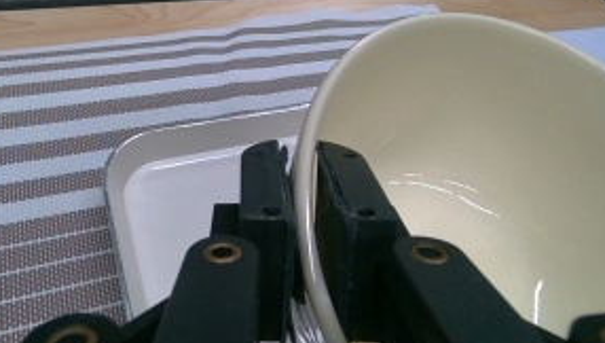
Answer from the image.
Query: In this image, which is closer: the surface at <555, 157> or the surface at <108, 206>?
Result: the surface at <555, 157>
Query: What distance separates the surface at <138, 161> from the camera?
Result: 229 millimetres
Query: How far from the camera would you say the surface at <206, 132> is?
Result: 246 millimetres
Query: Estimate depth: the surface at <117, 221>.
Result: 210 millimetres
Query: Depth-wise, which is further back, the surface at <151, 85> or the surface at <26, 217>?
Result: the surface at <151, 85>
Query: I'd like to know the distance between the surface at <206, 132> and the surface at <151, 85>.
Result: 54 millimetres
